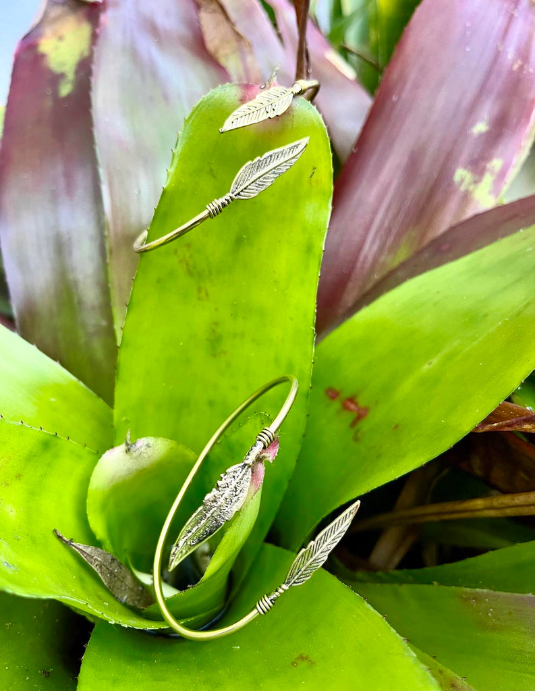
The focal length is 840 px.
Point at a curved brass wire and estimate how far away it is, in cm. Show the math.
Location: (181, 492)
Opposite edges: (173, 627), (285, 374)
Size in the image = √((285 - 173)² + (627 - 374)²) = 277 px
Real size ≈ 6.7 cm
Depth = focal length · real size / size in the image = 840 · 6.7 / 277 = 20.3 cm
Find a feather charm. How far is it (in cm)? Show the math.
Location: (311, 557)
Opposite edges: (258, 613), (359, 502)
Size in the image = √((359 - 258)² + (613 - 502)²) = 150 px
Real size ≈ 3.6 cm
Depth = focal length · real size / size in the image = 840 · 3.6 / 150 = 20.2 cm
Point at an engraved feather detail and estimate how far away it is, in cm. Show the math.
Location: (220, 504)
Opposite edges: (169, 569), (274, 444)
Size in the image = √((274 - 169)² + (569 - 444)²) = 163 px
Real size ≈ 3.8 cm
Depth = focal length · real size / size in the image = 840 · 3.8 / 163 = 19.6 cm
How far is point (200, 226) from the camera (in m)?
0.24
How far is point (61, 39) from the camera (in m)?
0.31
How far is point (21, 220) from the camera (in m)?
0.30
